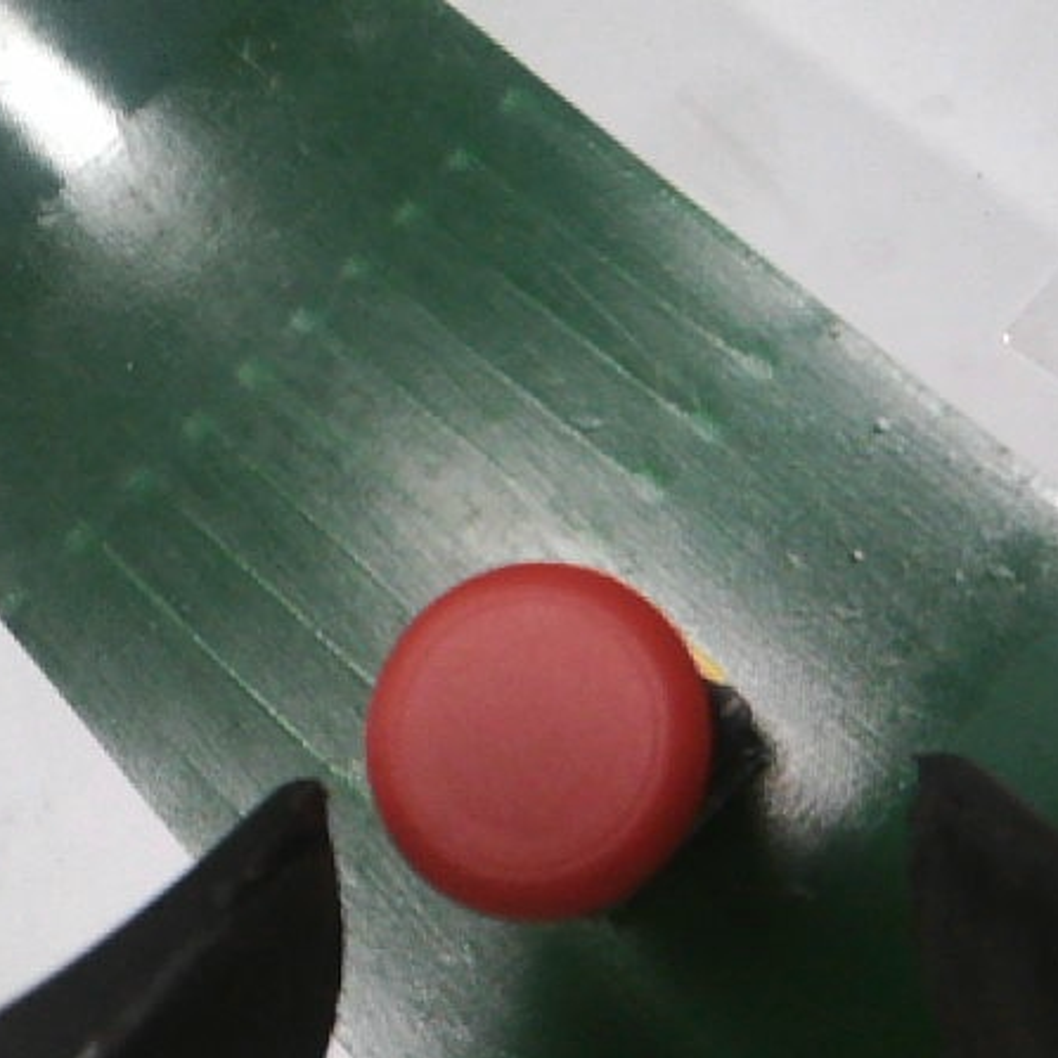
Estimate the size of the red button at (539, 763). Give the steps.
Physical size ≈ 4.0 cm
Endpoints: (539, 564), (539, 917)
Size in the image = 917 − 564 = 353 px
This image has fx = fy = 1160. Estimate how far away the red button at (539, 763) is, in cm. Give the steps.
Depth = focal length × physical size / size in the image = 1160 × 4.0 / 353 = 13.1 cm
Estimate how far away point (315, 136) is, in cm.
23.8
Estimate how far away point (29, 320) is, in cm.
23.7
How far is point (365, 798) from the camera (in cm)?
20.1
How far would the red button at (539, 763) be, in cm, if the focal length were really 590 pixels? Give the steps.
Depth = focal length × physical size / size in the image = 590 × 4.0 / 353 = 6.7 cm
